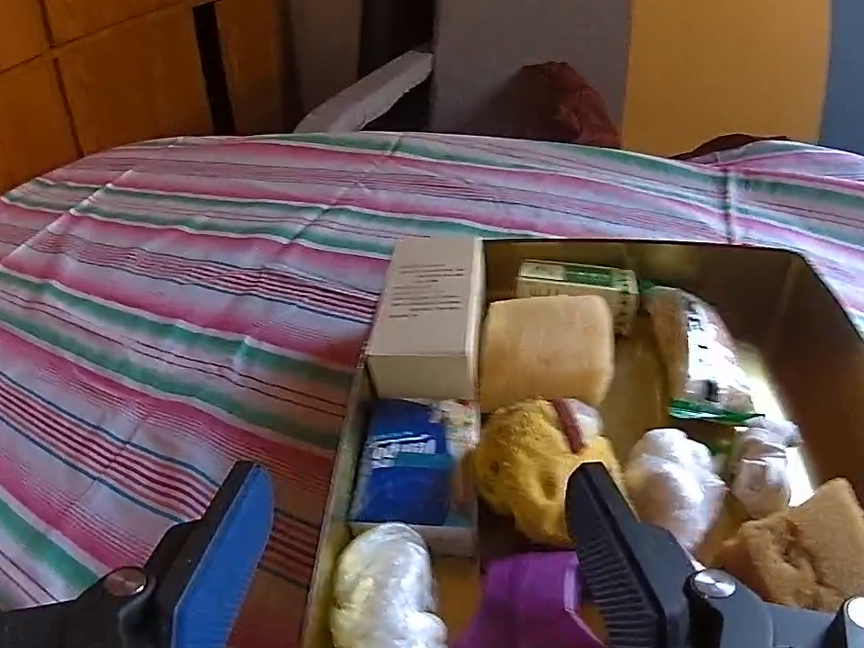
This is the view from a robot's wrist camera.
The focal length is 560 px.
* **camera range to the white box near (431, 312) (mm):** 280
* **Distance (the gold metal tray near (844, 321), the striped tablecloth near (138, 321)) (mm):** 476
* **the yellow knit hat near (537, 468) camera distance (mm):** 207
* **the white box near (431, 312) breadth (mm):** 53
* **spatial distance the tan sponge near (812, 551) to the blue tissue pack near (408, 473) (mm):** 176
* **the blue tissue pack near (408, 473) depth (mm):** 236
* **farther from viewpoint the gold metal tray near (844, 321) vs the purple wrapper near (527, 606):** gold metal tray
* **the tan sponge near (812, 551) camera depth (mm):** 170
